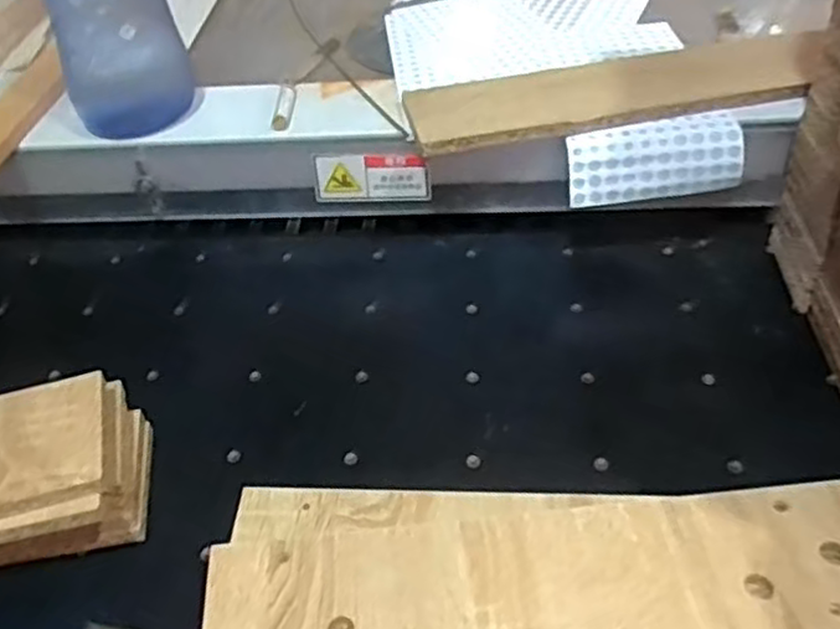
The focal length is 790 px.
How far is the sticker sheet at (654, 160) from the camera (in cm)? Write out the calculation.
Endpoints: (567, 176), (745, 147)
Physical span: about 14.2 cm
Apparent span = sqrt((745 - 567)^2 + (176 - 147)^2) = 180 px
Distance from the camera = focal length * physical span / apparent span = 790 * 14.2 / 180 = 62.3 cm
